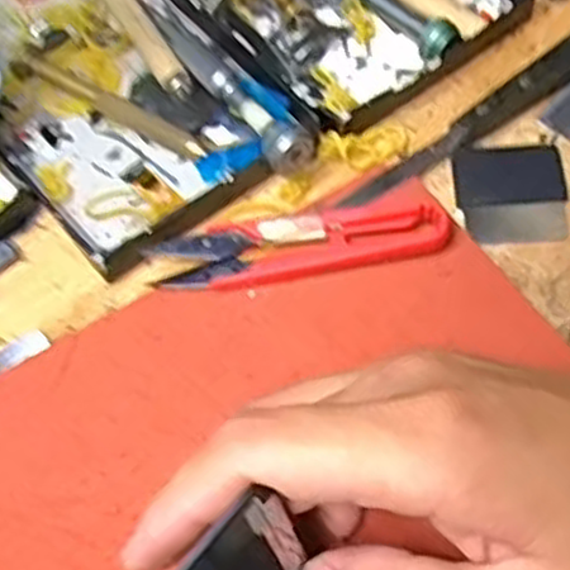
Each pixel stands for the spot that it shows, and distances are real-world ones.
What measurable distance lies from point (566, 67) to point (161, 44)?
6.12 inches

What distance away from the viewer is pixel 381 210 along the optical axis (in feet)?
1.072

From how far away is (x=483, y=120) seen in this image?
0.347 metres

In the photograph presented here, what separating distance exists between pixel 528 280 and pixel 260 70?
13.1cm

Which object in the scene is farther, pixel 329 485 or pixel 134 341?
pixel 134 341

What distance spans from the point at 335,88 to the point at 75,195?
105 mm

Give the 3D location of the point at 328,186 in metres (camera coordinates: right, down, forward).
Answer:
(0.016, -0.036, 0.343)

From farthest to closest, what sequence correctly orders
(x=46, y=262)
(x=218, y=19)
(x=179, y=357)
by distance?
1. (x=218, y=19)
2. (x=46, y=262)
3. (x=179, y=357)

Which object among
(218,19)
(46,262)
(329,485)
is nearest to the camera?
(329,485)

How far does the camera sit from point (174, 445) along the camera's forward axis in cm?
29.2

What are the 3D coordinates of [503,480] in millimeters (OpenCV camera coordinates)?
(48, 43, 199)

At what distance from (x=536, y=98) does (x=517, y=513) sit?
7.86 inches

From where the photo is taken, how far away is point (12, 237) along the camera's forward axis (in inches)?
13.52

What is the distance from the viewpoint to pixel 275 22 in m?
0.382

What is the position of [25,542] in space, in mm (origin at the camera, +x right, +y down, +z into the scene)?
(-78, 77, 279)

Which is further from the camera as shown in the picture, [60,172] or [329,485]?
[60,172]

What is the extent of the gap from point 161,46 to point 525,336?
178mm

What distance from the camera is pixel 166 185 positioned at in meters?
0.346

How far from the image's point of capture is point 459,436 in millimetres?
202

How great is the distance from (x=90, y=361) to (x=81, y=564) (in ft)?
0.220

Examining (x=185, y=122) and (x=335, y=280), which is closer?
(x=335, y=280)

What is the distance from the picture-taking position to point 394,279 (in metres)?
0.314

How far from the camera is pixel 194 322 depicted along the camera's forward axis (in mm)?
313
